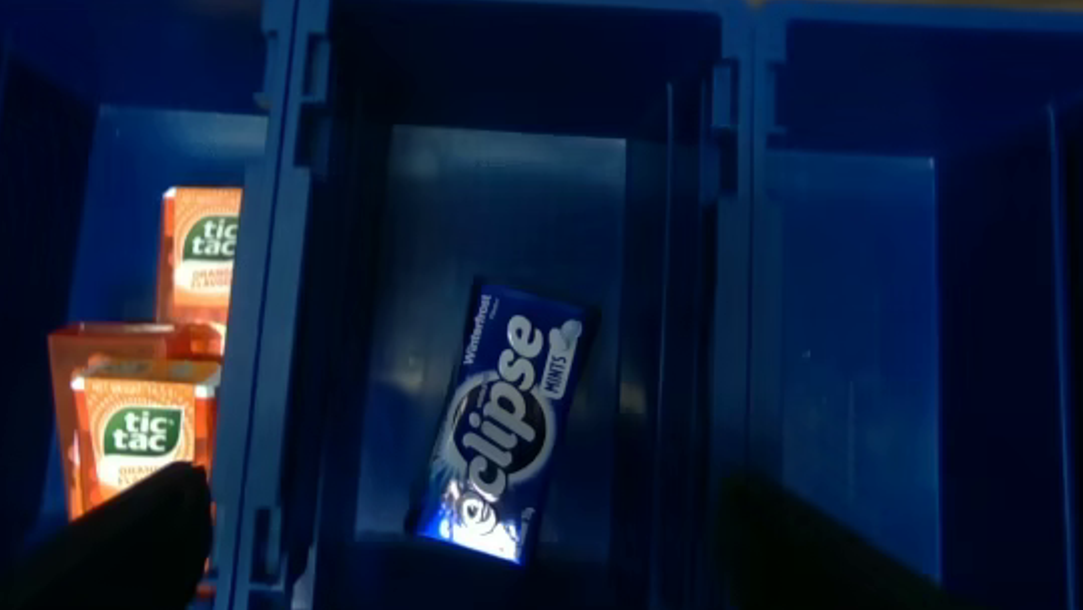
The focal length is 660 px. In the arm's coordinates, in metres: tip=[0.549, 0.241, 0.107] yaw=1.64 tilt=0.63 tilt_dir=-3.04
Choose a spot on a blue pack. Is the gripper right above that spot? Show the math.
Blue pack: pixel (504, 410)
Where the gripper would land: (480, 411)
Gap right in the image ≈ 0.008 m
Gap up in the image ≈ 0.000 m
Image right, in the arm's axes = (cos(yaw), sin(yaw)) = (cos(1.64), sin(1.64)) = (-0.069, 0.998)
Image up, in the arm's axes = (-sin(yaw), cos(yaw)) = (-0.998, -0.069)
Move = gap right * image right + gap up * image up = 0.008 * (-0.069, 0.998) + 0.000 * (-0.998, -0.069) = (-0.001, 0.008) m
Target = tip + move = (0.549, 0.241) + (-0.001, 0.008) = (0.548, 0.249) m
Length of the move = sqrt((-0.001)^2 + 0.008^2) = 0.008 m
Lined up (within 0.02 m)? 0.008 < 0.02, so yes
